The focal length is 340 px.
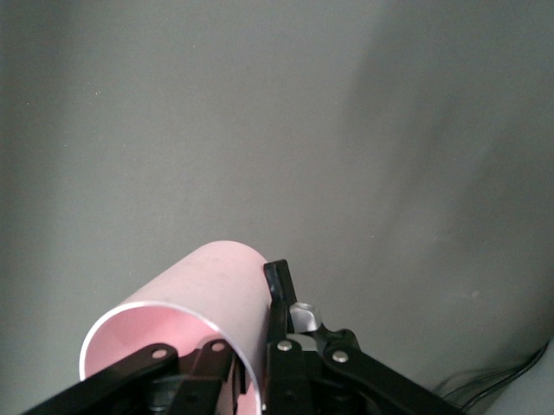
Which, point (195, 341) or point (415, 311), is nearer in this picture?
point (195, 341)

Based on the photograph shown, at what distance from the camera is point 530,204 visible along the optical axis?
55.2cm

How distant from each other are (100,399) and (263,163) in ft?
1.494

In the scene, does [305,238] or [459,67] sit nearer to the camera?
[459,67]

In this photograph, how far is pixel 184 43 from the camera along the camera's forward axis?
1.521 ft

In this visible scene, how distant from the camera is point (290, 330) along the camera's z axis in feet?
0.436

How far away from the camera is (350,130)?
20.08 inches

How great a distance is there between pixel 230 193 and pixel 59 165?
27.7cm

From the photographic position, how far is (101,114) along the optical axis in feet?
1.642

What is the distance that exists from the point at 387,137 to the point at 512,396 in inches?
25.73

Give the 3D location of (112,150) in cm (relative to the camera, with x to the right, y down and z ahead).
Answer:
(-26.2, -9.1, 52.2)

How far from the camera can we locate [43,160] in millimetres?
528

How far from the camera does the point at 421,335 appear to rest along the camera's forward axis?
2.176 feet

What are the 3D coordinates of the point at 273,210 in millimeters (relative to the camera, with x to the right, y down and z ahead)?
(-9, 3, 560)

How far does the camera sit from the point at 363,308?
2.093 feet

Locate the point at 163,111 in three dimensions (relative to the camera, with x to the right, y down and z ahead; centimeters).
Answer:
(-17.4, -14.6, 49.9)

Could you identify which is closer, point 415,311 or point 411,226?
point 411,226

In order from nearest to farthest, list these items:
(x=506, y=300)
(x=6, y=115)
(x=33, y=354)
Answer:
1. (x=6, y=115)
2. (x=506, y=300)
3. (x=33, y=354)

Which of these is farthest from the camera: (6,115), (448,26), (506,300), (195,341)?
(506,300)

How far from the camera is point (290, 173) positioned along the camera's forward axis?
536mm

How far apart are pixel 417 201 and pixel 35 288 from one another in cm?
71.0

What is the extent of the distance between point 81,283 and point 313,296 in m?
0.432
